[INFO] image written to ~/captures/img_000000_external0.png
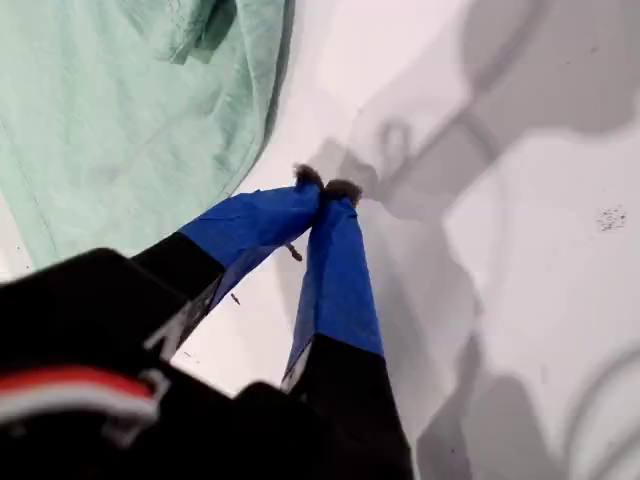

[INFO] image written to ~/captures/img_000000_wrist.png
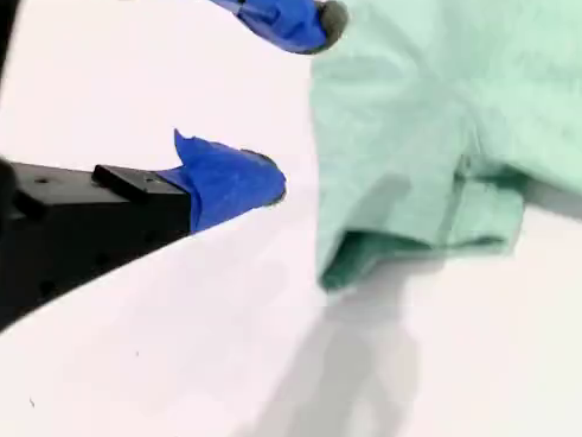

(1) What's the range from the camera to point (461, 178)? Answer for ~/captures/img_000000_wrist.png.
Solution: 15.9 cm
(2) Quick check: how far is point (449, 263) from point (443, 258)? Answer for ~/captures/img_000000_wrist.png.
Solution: 0.3 cm
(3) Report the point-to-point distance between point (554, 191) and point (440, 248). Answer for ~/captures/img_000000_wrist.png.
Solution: 3.7 cm
